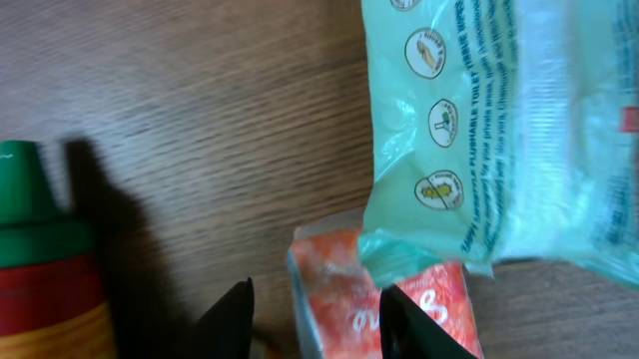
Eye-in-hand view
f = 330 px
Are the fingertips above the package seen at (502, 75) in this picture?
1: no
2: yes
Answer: 1
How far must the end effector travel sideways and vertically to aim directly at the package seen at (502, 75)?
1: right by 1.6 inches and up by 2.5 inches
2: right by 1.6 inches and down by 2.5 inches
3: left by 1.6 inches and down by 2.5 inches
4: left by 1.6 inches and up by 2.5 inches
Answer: 1
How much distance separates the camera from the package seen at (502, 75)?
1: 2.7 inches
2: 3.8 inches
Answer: 1
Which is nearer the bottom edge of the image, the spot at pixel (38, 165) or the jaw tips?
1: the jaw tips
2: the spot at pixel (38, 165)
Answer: 1
